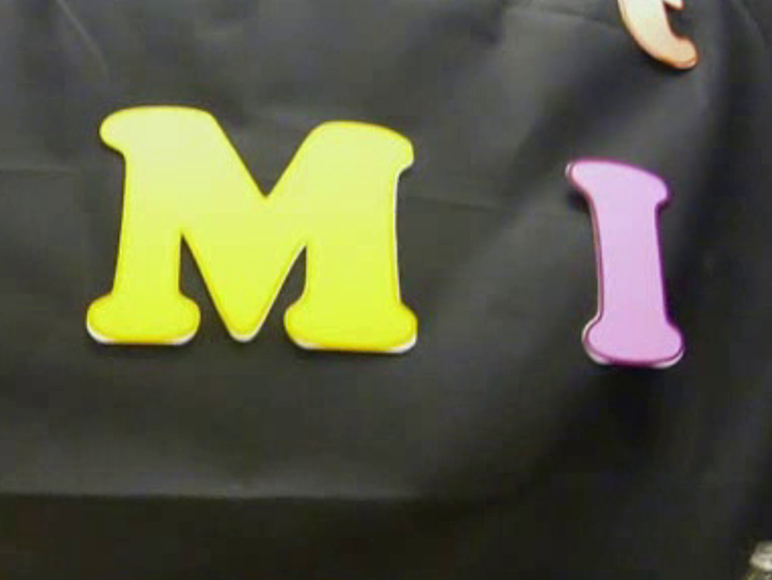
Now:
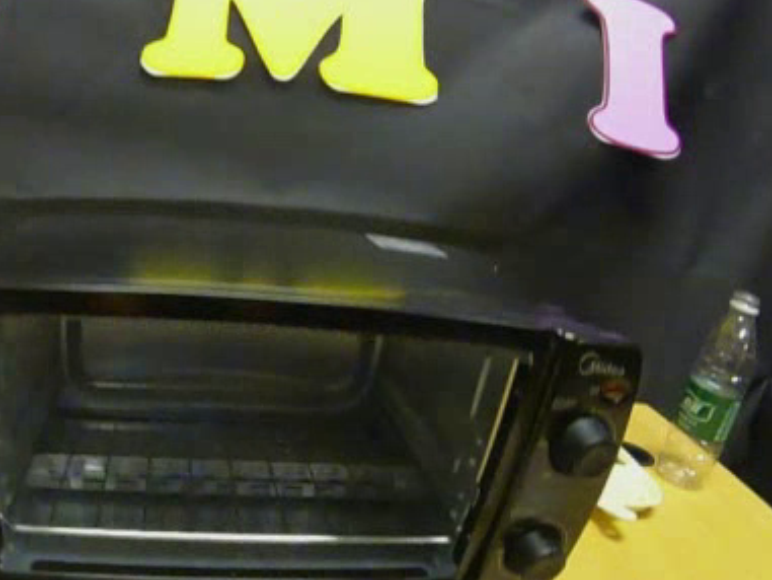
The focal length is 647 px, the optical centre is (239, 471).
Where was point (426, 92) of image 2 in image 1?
[404, 335]
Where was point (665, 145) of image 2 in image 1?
[667, 349]
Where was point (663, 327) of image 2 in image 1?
[674, 554]
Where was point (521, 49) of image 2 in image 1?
[506, 260]
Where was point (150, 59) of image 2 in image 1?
[98, 322]
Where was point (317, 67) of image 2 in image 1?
[281, 320]
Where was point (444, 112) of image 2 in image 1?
[424, 358]
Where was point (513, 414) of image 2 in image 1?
out of view
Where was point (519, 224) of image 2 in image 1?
[515, 474]
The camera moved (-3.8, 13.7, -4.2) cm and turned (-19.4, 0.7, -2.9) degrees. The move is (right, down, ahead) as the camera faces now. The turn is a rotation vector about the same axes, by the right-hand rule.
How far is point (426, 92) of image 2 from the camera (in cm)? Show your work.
Same point in image 1: (404, 335)
Lens distortion: too large to triangulate
Estimated depth ≈ 60.9 cm
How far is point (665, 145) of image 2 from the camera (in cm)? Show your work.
Same point in image 1: (667, 349)
Lens distortion: too large to triangulate
Estimated depth ≈ 62.9 cm
